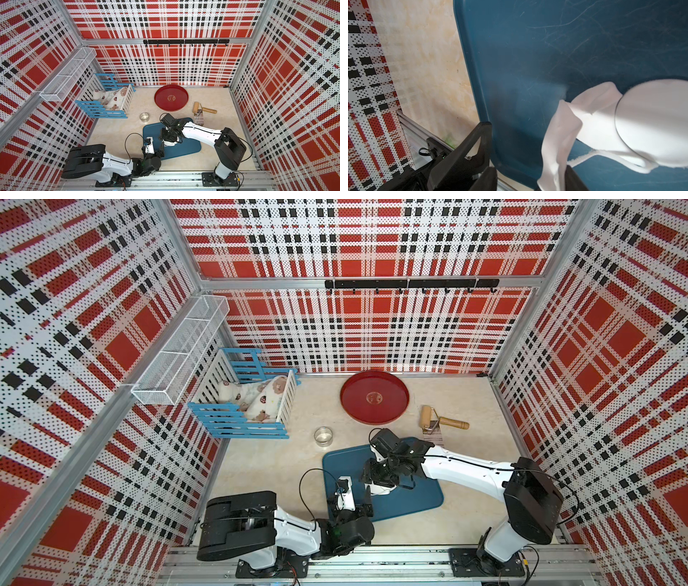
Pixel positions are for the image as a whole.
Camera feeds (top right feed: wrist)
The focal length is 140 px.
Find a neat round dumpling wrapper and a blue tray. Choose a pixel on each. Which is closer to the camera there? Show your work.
Neat round dumpling wrapper: at (669, 122), depth ≈ 10.5 cm
Blue tray: at (541, 39), depth ≈ 14.2 cm
Comparison: 10.5 < 14.2
Answer: neat round dumpling wrapper
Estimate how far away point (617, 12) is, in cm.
10.6
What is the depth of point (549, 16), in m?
0.132
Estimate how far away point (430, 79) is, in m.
0.295
